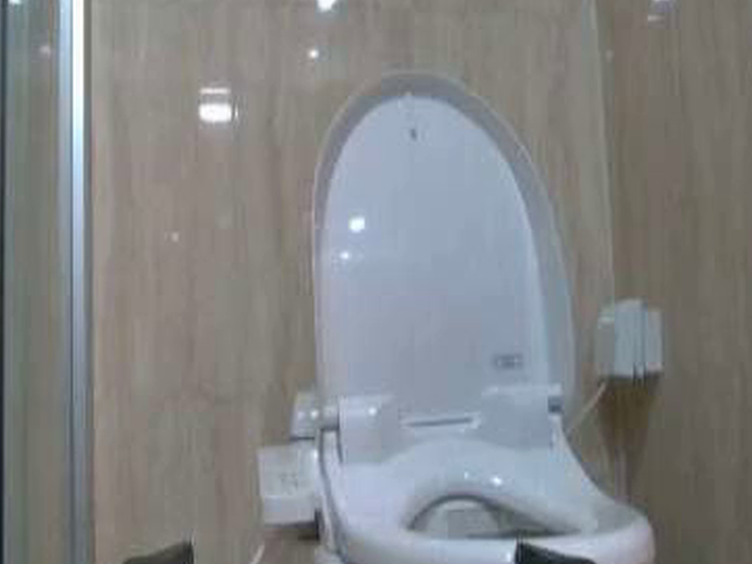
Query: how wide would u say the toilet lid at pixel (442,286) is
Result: 38.6 cm
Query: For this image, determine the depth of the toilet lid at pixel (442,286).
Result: 107.3 cm
